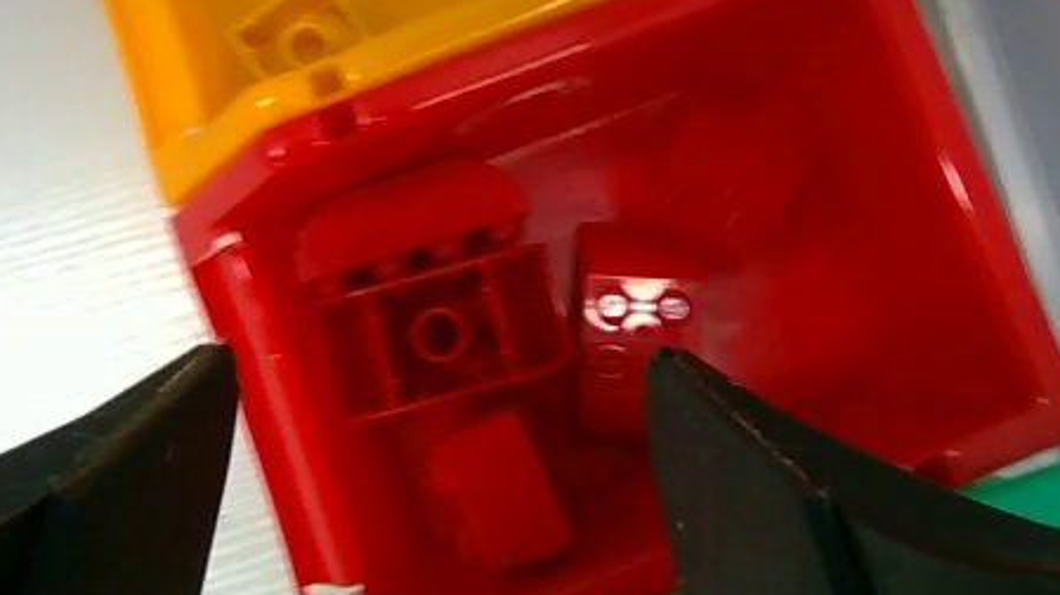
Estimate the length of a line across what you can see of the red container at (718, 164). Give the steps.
Actual size ~ 17.6 cm
Opposite edges: (257, 444), (980, 165)
Size in the image = sqrt((980 - 257)**2 + (444 - 165)**2) = 775 px
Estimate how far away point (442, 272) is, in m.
0.232
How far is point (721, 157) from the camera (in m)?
0.256
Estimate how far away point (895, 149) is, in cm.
20.7
